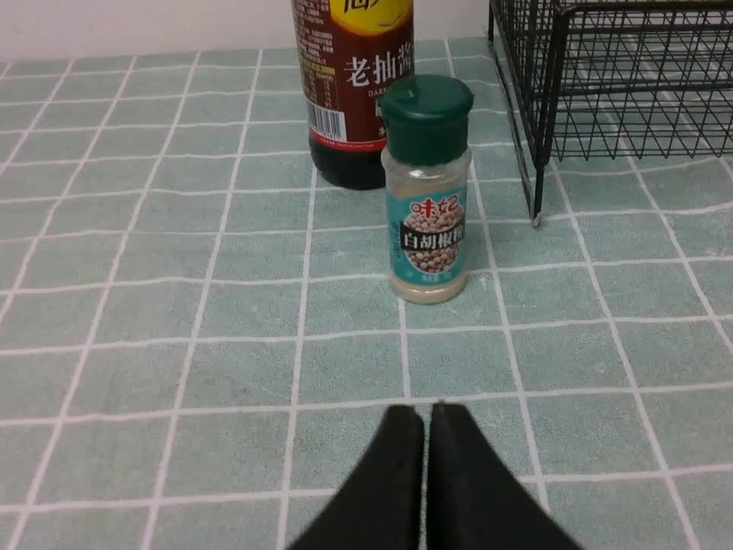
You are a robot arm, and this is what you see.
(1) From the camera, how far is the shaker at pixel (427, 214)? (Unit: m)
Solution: about 0.291 metres
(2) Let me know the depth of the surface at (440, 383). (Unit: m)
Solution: about 0.288 metres
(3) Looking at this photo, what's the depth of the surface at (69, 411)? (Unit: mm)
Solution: about 288 millimetres
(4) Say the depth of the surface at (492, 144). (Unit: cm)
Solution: about 43.0 centimetres
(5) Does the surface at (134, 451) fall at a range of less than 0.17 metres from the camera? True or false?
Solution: false
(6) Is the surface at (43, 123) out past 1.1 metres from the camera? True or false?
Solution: false
